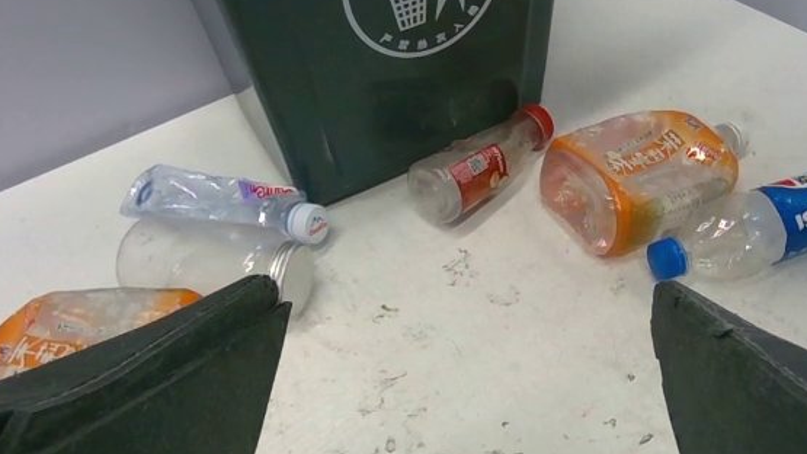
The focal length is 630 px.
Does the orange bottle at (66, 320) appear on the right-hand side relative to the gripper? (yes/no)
no
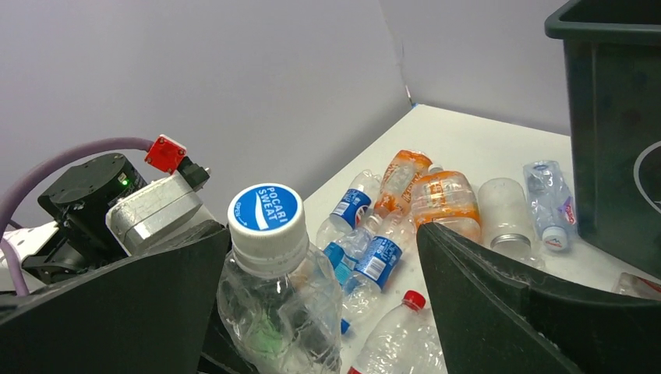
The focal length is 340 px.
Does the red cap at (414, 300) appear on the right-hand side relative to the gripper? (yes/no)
yes
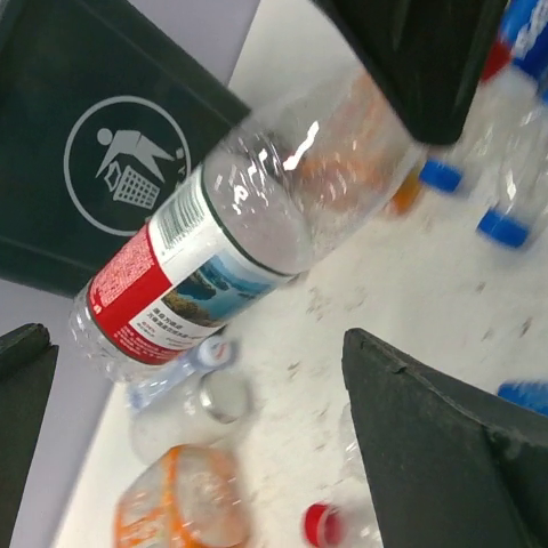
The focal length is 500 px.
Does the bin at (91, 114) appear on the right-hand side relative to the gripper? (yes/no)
no
